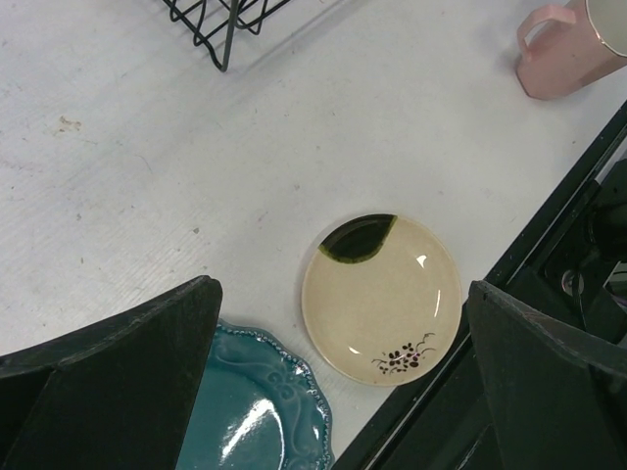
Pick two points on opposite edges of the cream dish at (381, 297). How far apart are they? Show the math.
Actual size ≈ 15.1 cm
Edge pixels: (381, 214), (381, 386)
Apparent size = 386 − 214 = 172 px
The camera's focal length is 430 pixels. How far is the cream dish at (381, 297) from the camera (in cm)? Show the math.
Depth = focal length × actual size ÷ apparent size = 430 × 15.1 ÷ 172 = 37.8 cm
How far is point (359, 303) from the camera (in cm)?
38.1
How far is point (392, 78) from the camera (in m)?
0.428
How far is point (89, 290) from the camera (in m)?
0.321
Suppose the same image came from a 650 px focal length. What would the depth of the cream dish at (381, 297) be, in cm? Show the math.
Depth = focal length × actual size ÷ apparent size = 650 × 15.1 ÷ 172 = 57.1 cm
